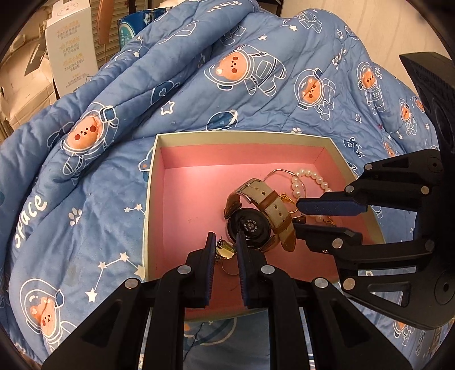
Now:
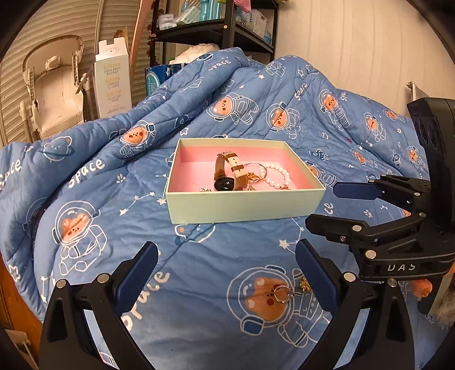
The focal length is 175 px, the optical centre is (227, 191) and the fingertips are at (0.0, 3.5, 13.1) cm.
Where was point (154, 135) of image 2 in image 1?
[116, 125]
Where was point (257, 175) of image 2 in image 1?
[291, 197]
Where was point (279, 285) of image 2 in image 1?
out of view
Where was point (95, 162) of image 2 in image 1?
[33, 200]
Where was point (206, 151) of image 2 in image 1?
[204, 152]
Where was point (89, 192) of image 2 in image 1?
[39, 259]
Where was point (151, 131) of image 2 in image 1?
[109, 120]
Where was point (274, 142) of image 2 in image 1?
[313, 137]
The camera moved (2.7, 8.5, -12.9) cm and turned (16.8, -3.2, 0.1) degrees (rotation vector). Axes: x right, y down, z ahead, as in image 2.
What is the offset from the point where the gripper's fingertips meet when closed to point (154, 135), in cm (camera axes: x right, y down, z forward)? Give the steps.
In image 1: (116, 125)
Lens distortion: large, but it has little effect on this depth
Corrected for the turn = (116, 125) rotated by (-16.8, 3.2, -0.1) degrees = (135, 180)
Shift in y = 180 − 135 = 45 px
Pixels from centre = 180 − 191 = -11 px
Depth = (focal length × move down − pixels from centre × move ahead) / shift = (175 × 8.5 − (-11) × (-12.9)) / 45 = (1487.5 − 141.9) / 45 = 1345.6 / 45 = 29.9 cm
Right of the camera ≈ -13.9 cm
Down from the camera ≈ -10.8 cm
From the fingertips = (right, down, depth) − fingertips = (-13.9, -10.8, 29.9) − (0.0, 3.5, 13.1) = (-13.9, -14.3, 16.8) cm
Would closing now pinch that exact spot? no
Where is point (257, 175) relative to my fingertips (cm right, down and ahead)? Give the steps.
In image 1: (291, 197)
Lens distortion: small
Corrected for the turn = (291, 197) rotated by (-16.8, 3.2, -0.1) degrees = (306, 251)
Shift in y = 251 − 175 = 76 px
Pixels from centre = 251 − 191 = 60 px
Depth = (focal length × move down − pixels from centre × move ahead) / shift = (175 × 8.5 − 60 × (-12.9)) / 76 = (1487.5 − (-774)) / 76 = 2261.5 / 76 = 29.8 cm
Right of the camera ≈ 5.3 cm
Down from the camera ≈ -2.8 cm
From the fingertips = (right, down, depth) − fingertips = (5.3, -2.8, 29.8) − (0.0, 3.5, 13.1) = (5.3, -6.3, 16.7) cm
Would closing now pinch that exact spot? no
